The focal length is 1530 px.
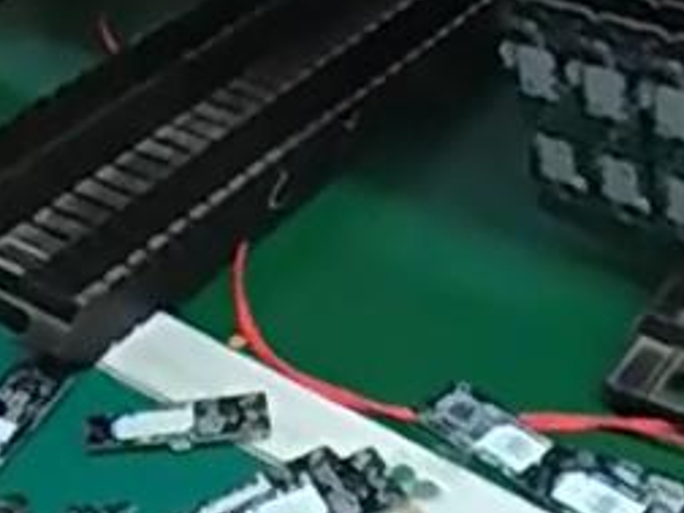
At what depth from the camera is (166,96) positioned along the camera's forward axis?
2.662 ft

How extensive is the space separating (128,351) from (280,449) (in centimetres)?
9.1

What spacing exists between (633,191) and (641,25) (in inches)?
4.33

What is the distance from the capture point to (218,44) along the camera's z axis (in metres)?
0.834

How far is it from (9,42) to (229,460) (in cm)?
46.0

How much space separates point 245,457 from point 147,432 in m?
0.043

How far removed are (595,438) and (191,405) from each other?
16.4 centimetres

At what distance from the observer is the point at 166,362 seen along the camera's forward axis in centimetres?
65.9

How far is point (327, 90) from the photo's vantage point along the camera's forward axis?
2.562 feet

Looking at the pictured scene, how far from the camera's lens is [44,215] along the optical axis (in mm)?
754

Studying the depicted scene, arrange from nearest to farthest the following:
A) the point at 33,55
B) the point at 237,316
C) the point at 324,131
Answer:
the point at 237,316, the point at 324,131, the point at 33,55

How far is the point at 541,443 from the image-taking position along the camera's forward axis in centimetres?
62.7

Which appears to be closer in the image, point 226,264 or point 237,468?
point 237,468

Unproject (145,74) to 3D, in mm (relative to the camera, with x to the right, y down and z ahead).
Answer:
(-103, -95, 802)

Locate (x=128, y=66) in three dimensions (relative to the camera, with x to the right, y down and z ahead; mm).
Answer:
(-112, -100, 805)

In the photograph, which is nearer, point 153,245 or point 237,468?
point 237,468

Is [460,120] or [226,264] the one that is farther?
[460,120]

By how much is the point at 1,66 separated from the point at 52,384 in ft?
1.260

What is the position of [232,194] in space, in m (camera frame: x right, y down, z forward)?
(-0.052, -0.030, 0.731)

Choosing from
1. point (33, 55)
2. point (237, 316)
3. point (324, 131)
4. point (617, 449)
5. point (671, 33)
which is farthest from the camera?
point (33, 55)

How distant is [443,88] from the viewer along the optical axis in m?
0.816

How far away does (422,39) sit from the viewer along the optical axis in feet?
2.684

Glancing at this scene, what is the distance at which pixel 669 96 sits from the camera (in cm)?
59.1
